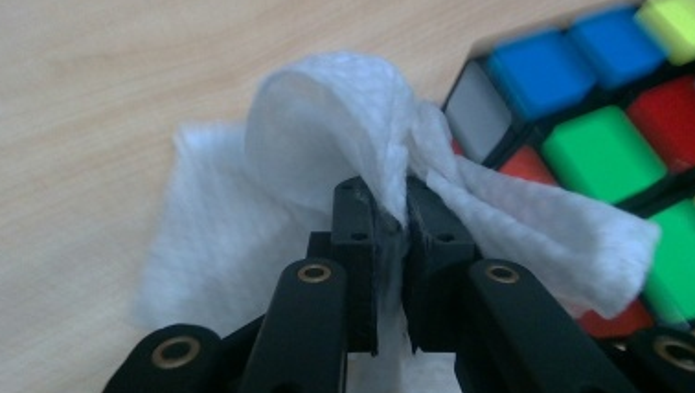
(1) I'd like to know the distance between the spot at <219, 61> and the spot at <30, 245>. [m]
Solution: About 0.078 m
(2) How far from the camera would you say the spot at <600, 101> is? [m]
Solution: About 0.082 m
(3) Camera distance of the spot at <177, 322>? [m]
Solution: About 0.092 m
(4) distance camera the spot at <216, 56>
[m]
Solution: About 0.136 m
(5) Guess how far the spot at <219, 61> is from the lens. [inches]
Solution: About 5.3 in
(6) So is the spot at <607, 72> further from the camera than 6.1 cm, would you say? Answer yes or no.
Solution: Yes
